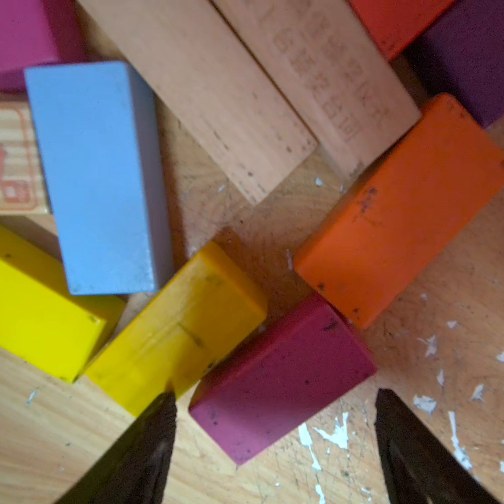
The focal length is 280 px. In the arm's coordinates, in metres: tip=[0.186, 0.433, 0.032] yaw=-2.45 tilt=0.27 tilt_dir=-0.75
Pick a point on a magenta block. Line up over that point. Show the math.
Magenta block: at (309, 359)
Where the gripper would land: (279, 406)
Gap right in the image ≈ 0.010 m
Gap up in the image ≈ 0.019 m
Image right, in the arm's axes = (cos(yaw), sin(yaw)) = (cos(-2.45), sin(-2.45)) = (-0.770, -0.638)
Image up, in the arm's axes = (-sin(yaw), cos(yaw)) = (0.638, -0.770)
Move = gap right × image right + gap up × image up = 0.010 × (-0.770, -0.638) + 0.019 × (0.638, -0.770) = (0.004, -0.021) m
Goal = tip + move = (0.186, 0.433) + (0.004, -0.021) = (0.190, 0.412) m
Length of the move = √(0.004² + (-0.021)²) = 0.021 m
Lined up before the move (within 0.02 m)? 0.021 ≥ 0.02, so no
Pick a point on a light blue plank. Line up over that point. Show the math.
Light blue plank: at (94, 100)
Where the gripper would land: (279, 406)
Gap right in the image ≈ -0.049 m
Gap up in the image ≈ 0.088 m
Image right, in the arm's axes = (cos(yaw), sin(yaw)) = (cos(-2.45), sin(-2.45)) = (-0.770, -0.638)
Image up, in the arm's axes = (-sin(yaw), cos(yaw)) = (0.638, -0.770)
Move = gap right × image right + gap up × image up = -0.049 × (-0.770, -0.638) + 0.088 × (0.638, -0.770) = (0.094, -0.036) m
Goal = tip + move = (0.186, 0.433) + (0.094, -0.036) = (0.280, 0.397) m
Length of the move = √(0.094² + (-0.036)²) = 0.101 m
Lined up before the move (within 0.02 m)? 0.101 ≥ 0.02, so no
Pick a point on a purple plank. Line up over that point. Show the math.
Purple plank: at (494, 46)
Where the gripper would land: (279, 406)
Gap right in the image ≈ 0.054 m
Gap up in the image ≈ 0.101 m
Image right, in the arm's axes = (cos(yaw), sin(yaw)) = (cos(-2.45), sin(-2.45)) = (-0.770, -0.638)
Image up, in the arm's axes = (-sin(yaw), cos(yaw)) = (0.638, -0.770)
Move = gap right × image right + gap up × image up = 0.054 × (-0.770, -0.638) + 0.101 × (0.638, -0.770) = (0.023, -0.112) m
Goal = tip + move = (0.186, 0.433) + (0.023, -0.112) = (0.209, 0.321) m
Length of the move = √(0.023² + (-0.112)²) = 0.114 m
Lined up before the move (within 0.02 m)? 0.114 ≥ 0.02, so no
